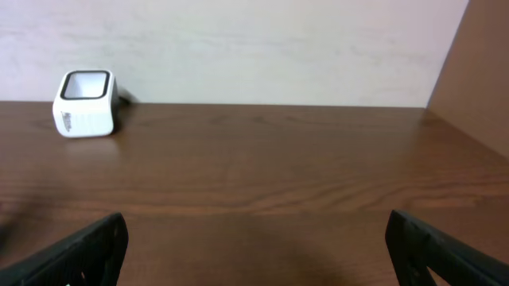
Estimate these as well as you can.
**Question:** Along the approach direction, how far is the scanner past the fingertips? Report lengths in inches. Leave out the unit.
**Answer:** 13.3

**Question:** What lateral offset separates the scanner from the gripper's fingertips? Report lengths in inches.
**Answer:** left: 11.0

